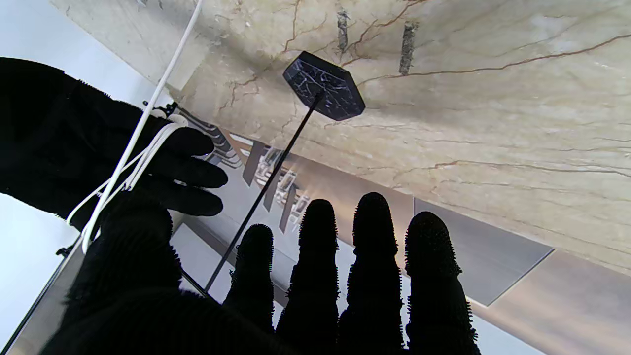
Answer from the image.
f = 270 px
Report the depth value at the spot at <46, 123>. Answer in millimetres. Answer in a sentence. The depth of the spot at <46, 123> is 170 mm.
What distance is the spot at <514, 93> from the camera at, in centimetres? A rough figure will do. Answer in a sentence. In camera coordinates, the spot at <514, 93> has a depth of 18 cm.
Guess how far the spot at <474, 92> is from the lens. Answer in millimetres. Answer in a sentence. From the lens, the spot at <474, 92> is about 200 mm away.
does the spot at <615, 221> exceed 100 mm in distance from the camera yep
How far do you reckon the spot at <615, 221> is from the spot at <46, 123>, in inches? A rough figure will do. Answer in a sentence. A straight line from the spot at <615, 221> to the spot at <46, 123> would be 18 in long.
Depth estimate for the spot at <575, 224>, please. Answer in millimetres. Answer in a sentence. The depth of the spot at <575, 224> is 285 mm.
